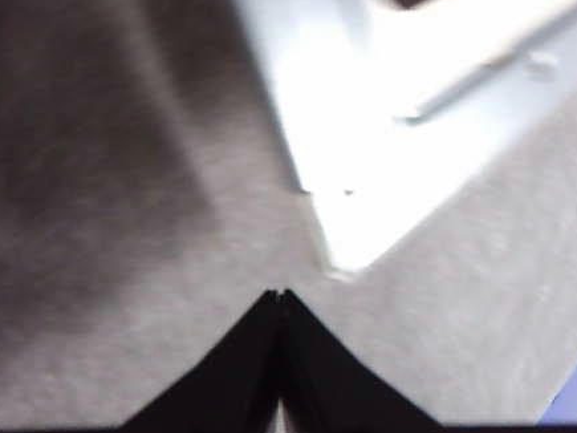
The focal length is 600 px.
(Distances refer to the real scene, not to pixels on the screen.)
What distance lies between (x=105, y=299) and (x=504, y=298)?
0.612 ft

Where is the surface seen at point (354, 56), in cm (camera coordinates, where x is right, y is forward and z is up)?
(1.3, 11.7, 3.1)

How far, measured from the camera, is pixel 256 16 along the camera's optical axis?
101mm

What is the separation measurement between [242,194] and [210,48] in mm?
39

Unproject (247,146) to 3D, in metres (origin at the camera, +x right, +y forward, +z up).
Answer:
(-0.011, 0.160, 0.019)

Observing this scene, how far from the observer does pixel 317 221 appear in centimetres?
11.5

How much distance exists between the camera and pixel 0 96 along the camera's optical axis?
11.8 centimetres

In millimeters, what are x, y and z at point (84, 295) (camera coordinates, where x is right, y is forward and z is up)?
(-46, 136, -18)

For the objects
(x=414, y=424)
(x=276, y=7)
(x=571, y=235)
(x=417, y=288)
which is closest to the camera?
(x=414, y=424)

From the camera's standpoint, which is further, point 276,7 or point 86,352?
point 86,352

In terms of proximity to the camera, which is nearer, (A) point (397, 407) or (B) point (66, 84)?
(A) point (397, 407)

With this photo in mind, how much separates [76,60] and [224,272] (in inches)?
2.59

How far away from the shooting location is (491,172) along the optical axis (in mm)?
242

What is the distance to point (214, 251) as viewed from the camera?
6.21 inches

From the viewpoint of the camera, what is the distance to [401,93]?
0.127 meters

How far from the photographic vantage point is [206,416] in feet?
0.269

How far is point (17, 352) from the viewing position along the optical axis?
12.8cm

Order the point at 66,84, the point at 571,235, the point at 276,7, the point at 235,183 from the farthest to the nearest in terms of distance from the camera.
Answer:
the point at 571,235
the point at 235,183
the point at 66,84
the point at 276,7

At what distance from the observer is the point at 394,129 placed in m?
0.126

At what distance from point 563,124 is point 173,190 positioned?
8.03 inches

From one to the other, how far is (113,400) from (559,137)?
0.739ft

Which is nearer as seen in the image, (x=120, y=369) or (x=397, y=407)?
(x=397, y=407)

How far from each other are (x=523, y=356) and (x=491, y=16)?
190 millimetres
